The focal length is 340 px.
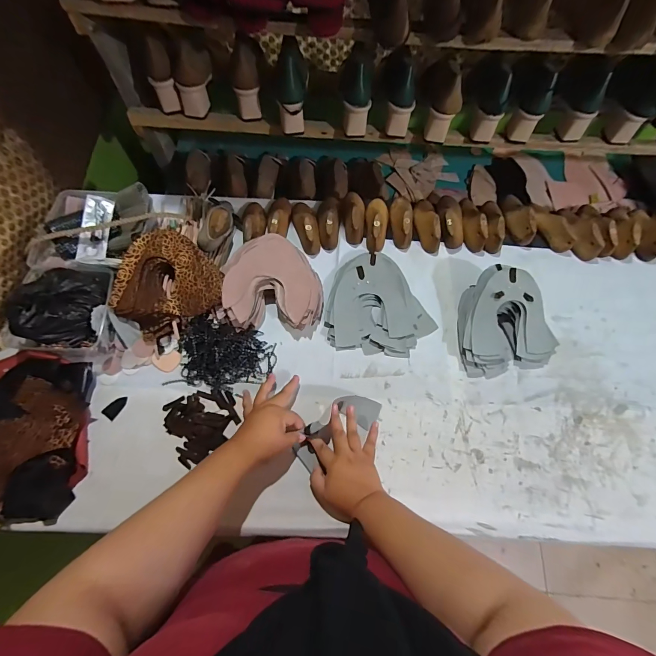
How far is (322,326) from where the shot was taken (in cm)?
67.8

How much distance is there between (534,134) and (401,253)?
427mm

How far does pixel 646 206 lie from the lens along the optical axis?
997mm

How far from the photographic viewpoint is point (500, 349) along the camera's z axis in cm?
64.8

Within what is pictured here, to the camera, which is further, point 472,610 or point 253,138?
point 253,138

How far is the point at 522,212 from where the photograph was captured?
746 millimetres

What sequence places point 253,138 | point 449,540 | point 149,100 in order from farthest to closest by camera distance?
point 253,138, point 149,100, point 449,540

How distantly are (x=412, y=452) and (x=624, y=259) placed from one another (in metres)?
0.666

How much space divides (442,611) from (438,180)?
1033mm

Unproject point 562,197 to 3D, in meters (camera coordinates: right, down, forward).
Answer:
(0.713, -0.397, 1.024)

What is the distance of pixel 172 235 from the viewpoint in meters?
0.651

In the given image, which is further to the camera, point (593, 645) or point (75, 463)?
point (75, 463)

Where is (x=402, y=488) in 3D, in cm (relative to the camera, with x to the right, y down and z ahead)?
(12.3, 26.6, 55.6)

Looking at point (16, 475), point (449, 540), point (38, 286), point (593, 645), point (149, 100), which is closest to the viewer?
point (593, 645)

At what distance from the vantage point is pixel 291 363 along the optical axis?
2.131ft

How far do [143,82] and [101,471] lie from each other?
814mm

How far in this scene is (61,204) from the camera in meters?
0.712

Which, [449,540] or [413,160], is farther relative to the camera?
[413,160]

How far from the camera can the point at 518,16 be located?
22.09 inches

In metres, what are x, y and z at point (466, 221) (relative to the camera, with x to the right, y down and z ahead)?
(0.315, -0.243, 0.765)

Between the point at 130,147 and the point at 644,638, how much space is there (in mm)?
2338

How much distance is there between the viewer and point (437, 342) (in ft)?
2.198

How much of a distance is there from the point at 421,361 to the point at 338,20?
60.0 centimetres
